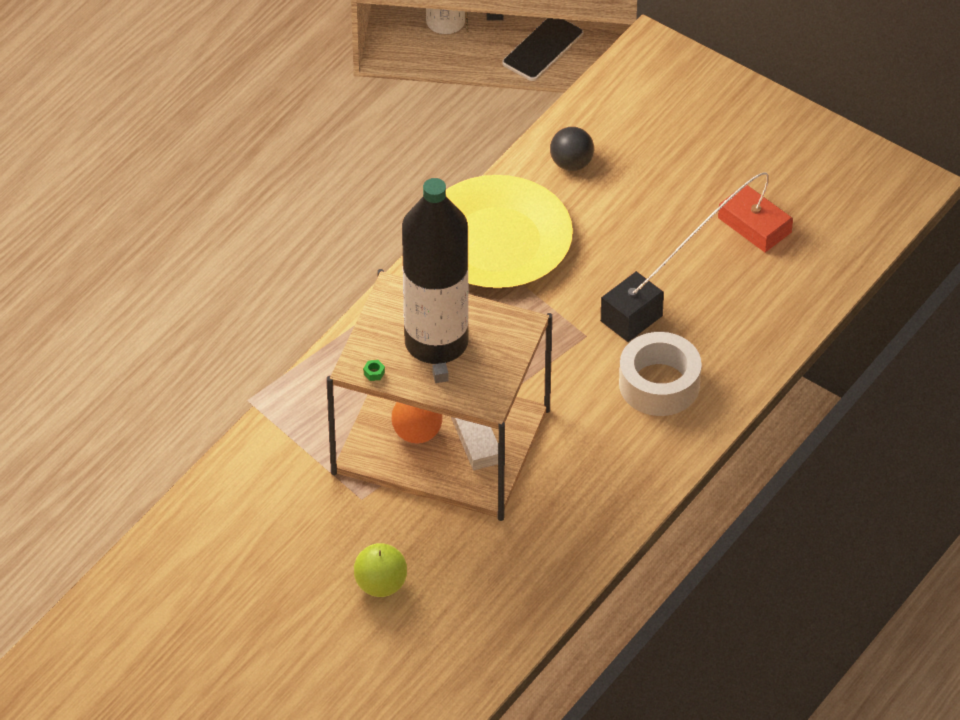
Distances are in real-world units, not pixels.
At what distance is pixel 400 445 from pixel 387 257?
1126 mm

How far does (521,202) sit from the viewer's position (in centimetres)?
570.0

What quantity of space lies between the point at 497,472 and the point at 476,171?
133.2 centimetres

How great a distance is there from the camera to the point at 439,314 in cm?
516.3

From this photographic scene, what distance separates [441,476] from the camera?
5.37 m

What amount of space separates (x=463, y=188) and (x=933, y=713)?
1089mm

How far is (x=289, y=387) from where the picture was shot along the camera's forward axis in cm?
548.5

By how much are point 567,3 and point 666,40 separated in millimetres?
699

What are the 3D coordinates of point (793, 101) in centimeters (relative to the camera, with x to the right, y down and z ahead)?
(47.6, -39.2, 584.5)

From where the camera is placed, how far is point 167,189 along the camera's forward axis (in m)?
6.58

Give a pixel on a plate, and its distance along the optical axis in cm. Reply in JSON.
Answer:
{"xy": [511, 229], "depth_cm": 567.3}

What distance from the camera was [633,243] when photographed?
18.573 ft

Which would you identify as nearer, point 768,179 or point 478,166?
point 768,179

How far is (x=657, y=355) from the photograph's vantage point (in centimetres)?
549.9

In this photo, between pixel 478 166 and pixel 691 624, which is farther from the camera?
pixel 478 166

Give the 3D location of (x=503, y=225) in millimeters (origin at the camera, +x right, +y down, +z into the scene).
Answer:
(35, -198, 5678)

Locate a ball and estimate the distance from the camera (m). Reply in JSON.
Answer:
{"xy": [572, 148], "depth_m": 5.703}

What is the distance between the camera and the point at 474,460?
5.36 m

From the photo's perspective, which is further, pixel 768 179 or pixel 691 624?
pixel 768 179
